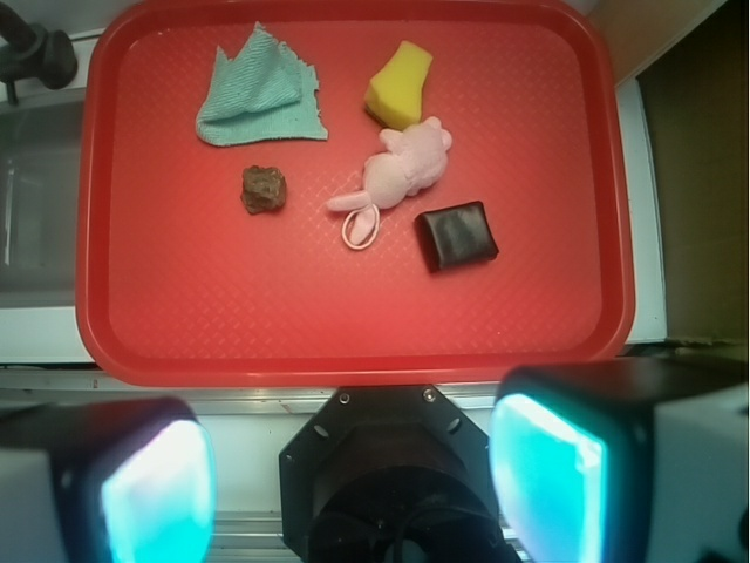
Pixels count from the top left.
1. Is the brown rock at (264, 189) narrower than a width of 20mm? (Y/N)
N
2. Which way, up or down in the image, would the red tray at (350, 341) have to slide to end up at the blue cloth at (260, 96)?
up
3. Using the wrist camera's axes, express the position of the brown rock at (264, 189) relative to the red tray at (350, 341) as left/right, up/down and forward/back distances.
left 60mm, then up 108mm, then back 16mm
